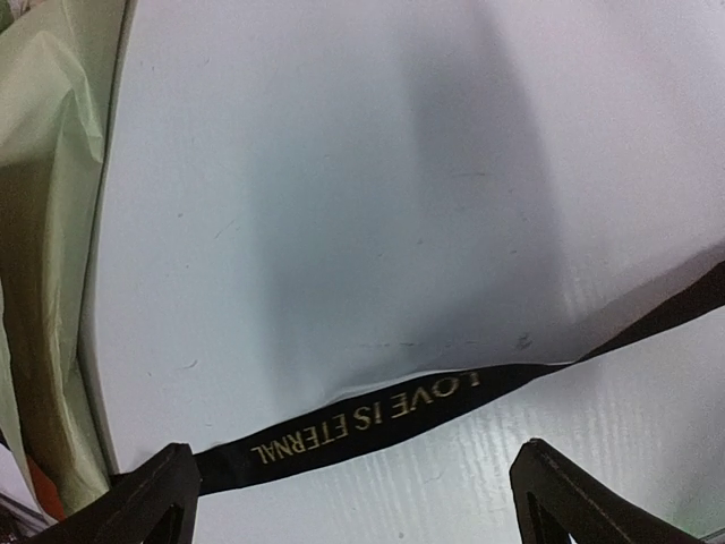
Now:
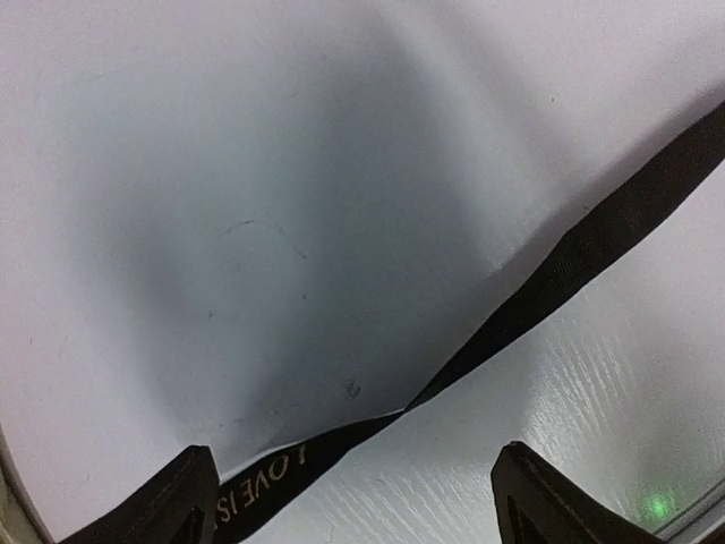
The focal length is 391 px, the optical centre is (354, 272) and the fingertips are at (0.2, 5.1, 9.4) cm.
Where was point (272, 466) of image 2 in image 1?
[436, 384]
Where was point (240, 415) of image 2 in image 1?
[411, 340]
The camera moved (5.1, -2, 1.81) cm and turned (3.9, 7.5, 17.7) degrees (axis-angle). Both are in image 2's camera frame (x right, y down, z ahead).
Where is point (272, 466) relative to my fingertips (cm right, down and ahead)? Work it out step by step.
Match in image 1: (436, 384)
Lens distortion: too large to triangulate
Depth by eye ≈ 11.9 cm
Right of the camera ≈ -2.8 cm
Down from the camera ≈ 6.5 cm
Offset = (right, down, depth) − fingertips = (-2.8, 6.5, 11.9) − (0.2, 5.1, 9.4) = (-3.0, 1.4, 2.5) cm
Between the fingers? no
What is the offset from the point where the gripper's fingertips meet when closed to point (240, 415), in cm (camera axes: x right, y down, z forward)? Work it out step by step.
Match in image 1: (411, 340)
Lens distortion: significant, but it mostly cancels in the depth
With the camera's turn undone = (411, 340) rotated by (-3.9, -7.5, -17.7) degrees = (383, 353)
Shift in x = 383 − 240 = 143 px
Pixels from centre = 383 − 354 = 29 px
Depth = (focal length × move right − pixels from centre × move ahead) / shift = (391 × 5.1 − 29 × 1.81) / 143 = (1994.1 − 52.49) / 143 = 1941.61 / 143 = 13.6 cm
Right of the camera ≈ -4.3 cm
Down from the camera ≈ 5.4 cm
Offset = (right, down, depth) − fingertips = (-4.3, 5.4, 13.6) − (0.2, 5.1, 9.4) = (-4.5, 0.3, 4.2) cm
Between the fingers? no
